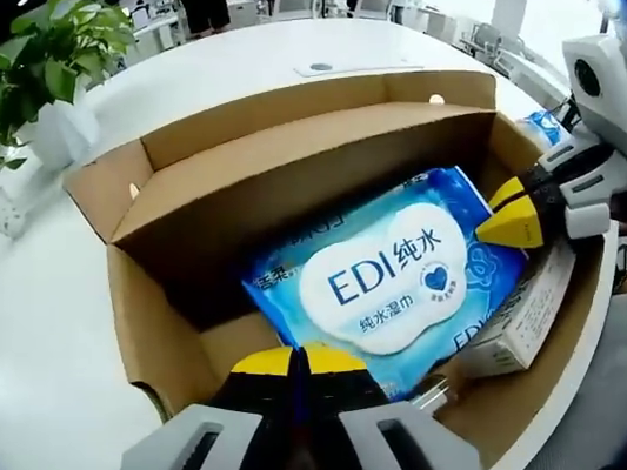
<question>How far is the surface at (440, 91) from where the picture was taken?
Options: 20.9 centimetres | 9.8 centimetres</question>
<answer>20.9 centimetres</answer>
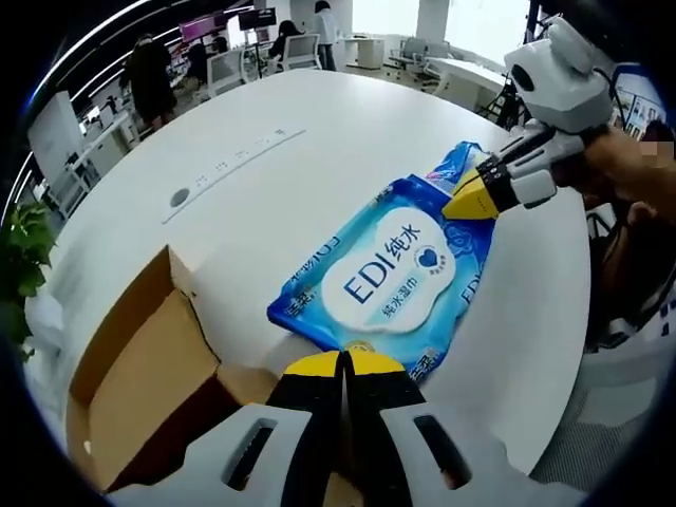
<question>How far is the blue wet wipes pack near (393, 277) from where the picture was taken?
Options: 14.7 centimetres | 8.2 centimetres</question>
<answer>14.7 centimetres</answer>
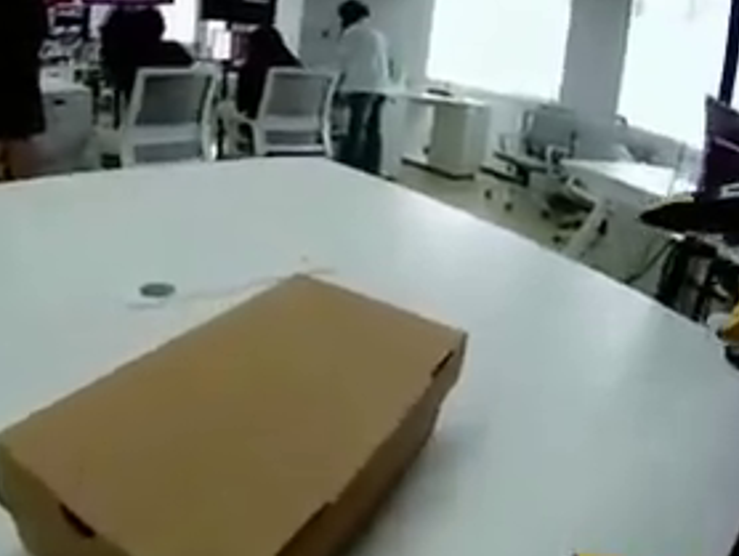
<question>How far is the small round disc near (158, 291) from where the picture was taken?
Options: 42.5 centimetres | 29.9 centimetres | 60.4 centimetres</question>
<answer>60.4 centimetres</answer>
